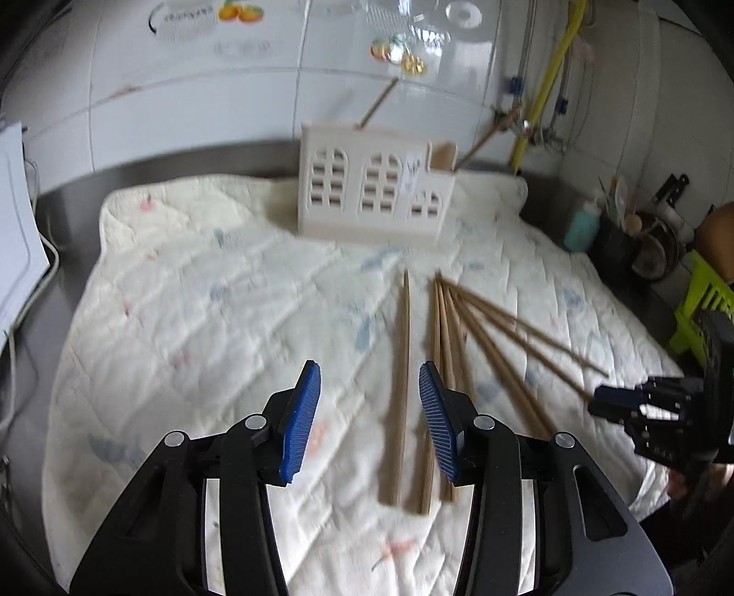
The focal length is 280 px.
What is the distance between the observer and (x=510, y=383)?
0.208m

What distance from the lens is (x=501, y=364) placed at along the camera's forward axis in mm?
222

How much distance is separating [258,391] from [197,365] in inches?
2.18

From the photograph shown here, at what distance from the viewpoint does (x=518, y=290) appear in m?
0.327

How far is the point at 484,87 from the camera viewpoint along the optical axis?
38.3cm

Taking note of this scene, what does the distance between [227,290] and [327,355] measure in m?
0.124

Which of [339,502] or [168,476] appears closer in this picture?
[168,476]

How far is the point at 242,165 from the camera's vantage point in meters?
0.332

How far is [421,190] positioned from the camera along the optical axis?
0.319 meters

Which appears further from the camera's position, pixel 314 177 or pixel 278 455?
pixel 314 177

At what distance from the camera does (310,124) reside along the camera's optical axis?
26.6cm

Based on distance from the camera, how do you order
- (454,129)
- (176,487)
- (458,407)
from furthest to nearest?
(454,129) → (458,407) → (176,487)

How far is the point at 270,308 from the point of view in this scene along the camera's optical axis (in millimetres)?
241

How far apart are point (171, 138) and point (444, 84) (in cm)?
43.4

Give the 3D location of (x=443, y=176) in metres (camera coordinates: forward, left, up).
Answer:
(0.312, -0.088, 0.145)

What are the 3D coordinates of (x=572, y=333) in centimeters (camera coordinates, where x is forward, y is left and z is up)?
(27.4, -24.2, -4.4)

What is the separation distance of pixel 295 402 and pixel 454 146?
0.357 m
